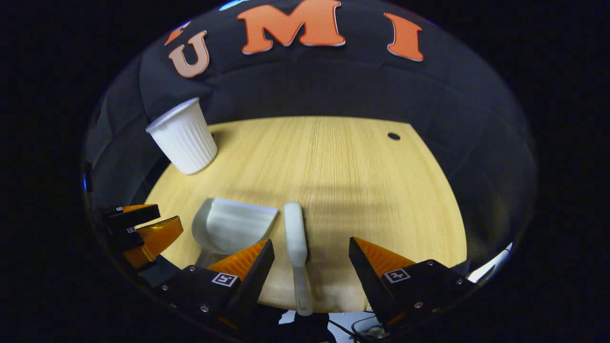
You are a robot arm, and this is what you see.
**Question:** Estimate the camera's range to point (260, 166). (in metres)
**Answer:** 0.385 m

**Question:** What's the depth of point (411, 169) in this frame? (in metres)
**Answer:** 0.343 m

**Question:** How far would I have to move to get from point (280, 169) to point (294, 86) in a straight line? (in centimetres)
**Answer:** 37.5 cm

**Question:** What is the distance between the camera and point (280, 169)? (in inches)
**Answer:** 14.6 in

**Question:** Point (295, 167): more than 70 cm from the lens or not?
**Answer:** no

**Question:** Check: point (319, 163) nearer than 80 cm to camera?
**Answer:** yes

